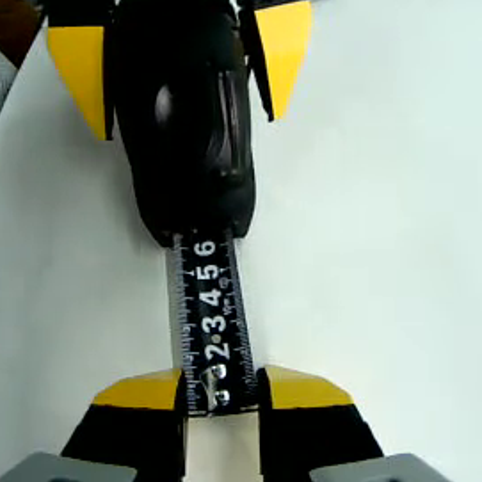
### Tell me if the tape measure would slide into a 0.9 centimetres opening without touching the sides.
nope

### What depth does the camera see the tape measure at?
11.2 centimetres

